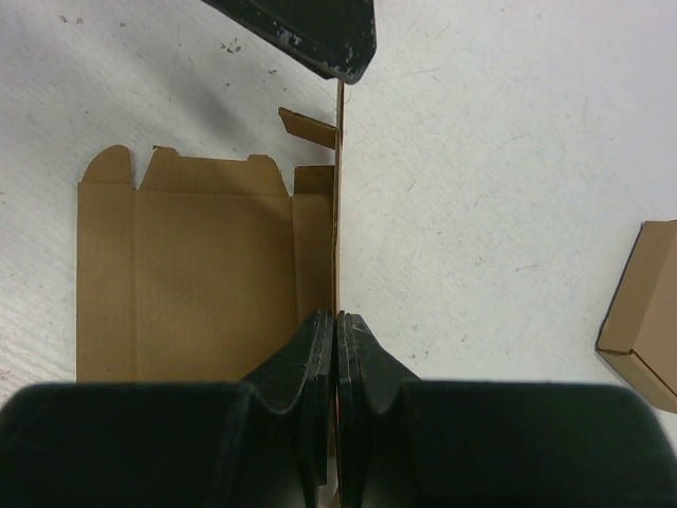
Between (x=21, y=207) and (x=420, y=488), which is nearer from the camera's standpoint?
(x=420, y=488)

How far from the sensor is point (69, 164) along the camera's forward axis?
7.84 inches

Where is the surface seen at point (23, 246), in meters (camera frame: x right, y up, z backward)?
(-0.143, 0.003, -0.189)

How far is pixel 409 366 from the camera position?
257 millimetres

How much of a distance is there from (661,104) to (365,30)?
1.369ft

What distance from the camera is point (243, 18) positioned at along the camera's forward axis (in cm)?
9.0

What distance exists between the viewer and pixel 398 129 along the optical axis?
0.27 meters

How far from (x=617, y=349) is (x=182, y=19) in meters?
0.36

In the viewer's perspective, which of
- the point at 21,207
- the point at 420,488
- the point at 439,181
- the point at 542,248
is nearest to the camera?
the point at 420,488

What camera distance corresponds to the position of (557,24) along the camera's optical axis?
0.34 metres

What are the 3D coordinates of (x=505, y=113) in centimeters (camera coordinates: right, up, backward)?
(12.7, 10.4, -31.1)

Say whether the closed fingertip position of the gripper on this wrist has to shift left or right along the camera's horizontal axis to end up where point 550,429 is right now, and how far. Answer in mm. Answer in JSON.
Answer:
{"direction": "right", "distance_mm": 18}

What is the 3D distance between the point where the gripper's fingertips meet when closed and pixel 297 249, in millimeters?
90

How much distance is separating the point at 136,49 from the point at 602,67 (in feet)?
1.22

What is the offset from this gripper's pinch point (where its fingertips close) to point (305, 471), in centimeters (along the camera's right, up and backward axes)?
(-0.2, -1.5, 8.6)

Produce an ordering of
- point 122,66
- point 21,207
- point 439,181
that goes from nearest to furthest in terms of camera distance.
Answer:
point 21,207
point 122,66
point 439,181

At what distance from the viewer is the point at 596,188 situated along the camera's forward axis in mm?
341

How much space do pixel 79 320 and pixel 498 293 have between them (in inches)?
9.95

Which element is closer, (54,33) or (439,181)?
(54,33)

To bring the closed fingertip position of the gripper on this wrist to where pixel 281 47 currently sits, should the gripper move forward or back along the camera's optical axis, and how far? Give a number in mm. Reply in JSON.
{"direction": "back", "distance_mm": 50}

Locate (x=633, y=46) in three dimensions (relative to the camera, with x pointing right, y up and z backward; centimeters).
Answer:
(27.4, 19.1, -38.0)

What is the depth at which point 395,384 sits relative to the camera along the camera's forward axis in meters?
0.08

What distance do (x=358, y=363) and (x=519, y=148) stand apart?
278 mm

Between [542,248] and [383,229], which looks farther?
[542,248]

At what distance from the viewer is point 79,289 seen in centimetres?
19.5

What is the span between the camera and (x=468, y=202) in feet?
0.95

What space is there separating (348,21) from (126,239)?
0.15 metres
